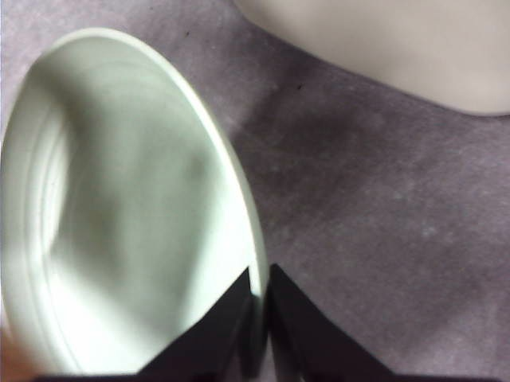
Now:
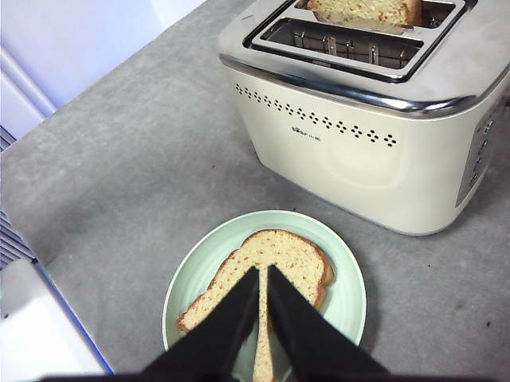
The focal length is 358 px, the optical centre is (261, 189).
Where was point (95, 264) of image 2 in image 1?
hidden
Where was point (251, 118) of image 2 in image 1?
out of view
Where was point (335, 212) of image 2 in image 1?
[360, 85]
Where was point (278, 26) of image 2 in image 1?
out of view
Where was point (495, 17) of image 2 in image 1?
out of view
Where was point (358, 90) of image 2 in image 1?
out of view
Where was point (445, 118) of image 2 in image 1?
out of view
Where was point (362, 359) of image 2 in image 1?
on the gripper
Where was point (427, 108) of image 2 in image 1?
out of view
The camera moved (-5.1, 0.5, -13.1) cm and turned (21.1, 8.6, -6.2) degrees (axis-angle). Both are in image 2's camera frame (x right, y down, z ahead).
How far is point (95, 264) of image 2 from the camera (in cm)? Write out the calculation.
Same point in image 1: hidden, so can't triangulate
Depth by eye ≈ 45.6 cm
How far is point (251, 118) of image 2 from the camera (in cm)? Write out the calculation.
Same point in image 1: out of view, so can't triangulate
Depth by eye ≈ 38.3 cm
